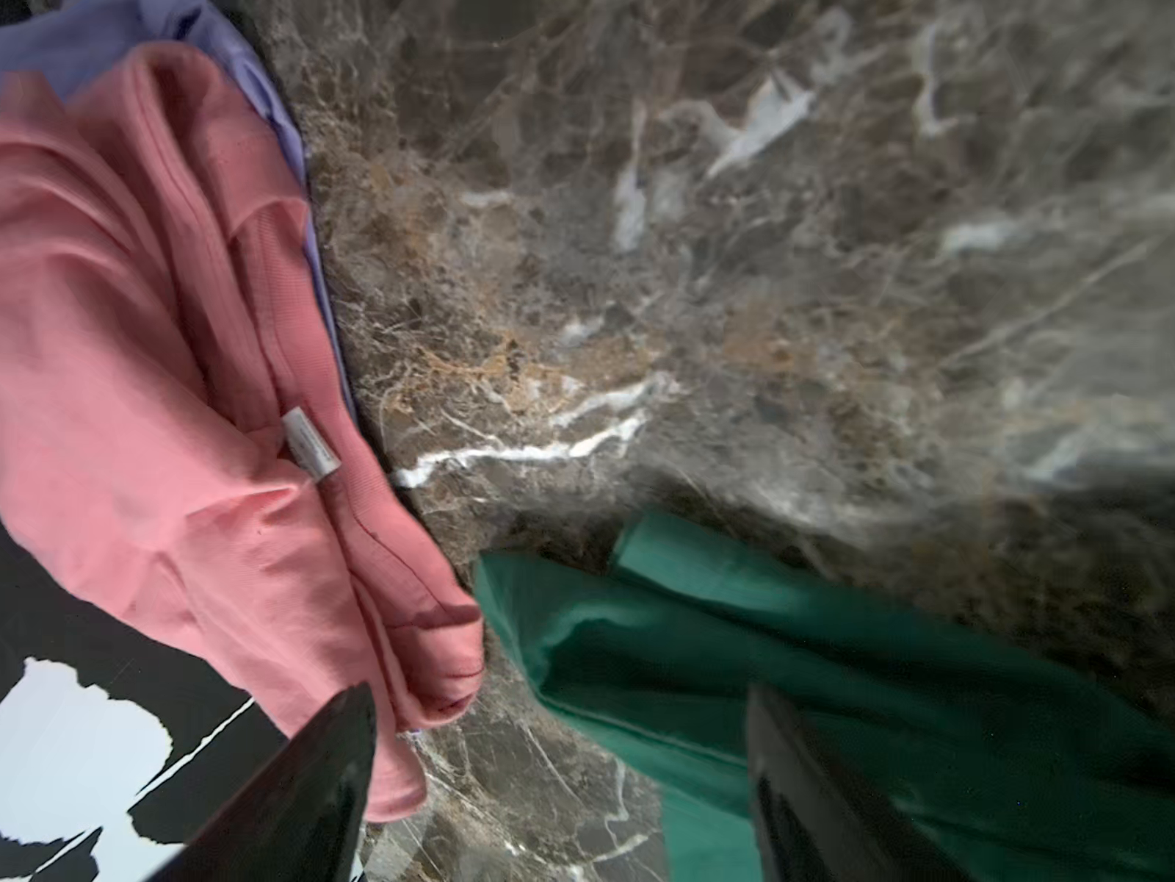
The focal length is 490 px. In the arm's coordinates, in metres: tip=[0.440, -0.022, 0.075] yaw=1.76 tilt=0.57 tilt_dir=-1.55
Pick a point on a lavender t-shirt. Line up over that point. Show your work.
Lavender t-shirt: at (81, 37)
Going straight down, the gripper lands at: (631, 583)
Gap right in the picture: about -0.202 m
Gap up in the picture: about 0.135 m
Picture right, in the arm's axes = (cos(yaw), sin(yaw)) = (cos(1.76), sin(1.76)) = (-0.188, 0.982)
Picture up, in the arm's axes = (-sin(yaw), cos(yaw)) = (-0.982, -0.188)
Move = gap right * picture right + gap up * picture up = -0.202 * (-0.188, 0.982) + 0.135 * (-0.982, -0.188) = (-0.095, -0.224) m
Goal = tip + move = (0.440, -0.022) + (-0.095, -0.224) = (0.345, -0.246) m
Distance to move = sqrt((-0.095)^2 + (-0.224)^2) = 0.243 m
Already lined up (within 0.02 m)? 0.243 >= 0.02, so no
